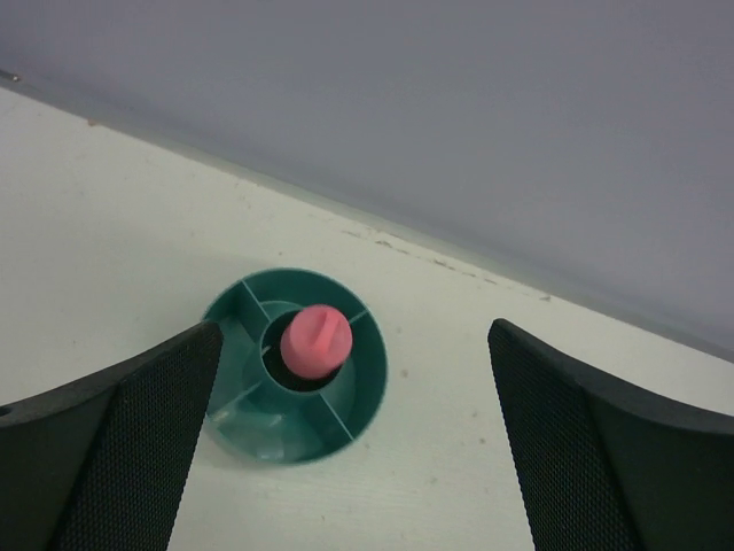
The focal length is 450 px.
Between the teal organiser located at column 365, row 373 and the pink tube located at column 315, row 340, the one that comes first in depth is the pink tube.
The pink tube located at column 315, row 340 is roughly 2 in across.
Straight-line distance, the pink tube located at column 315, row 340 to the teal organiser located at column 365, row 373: 4 in.
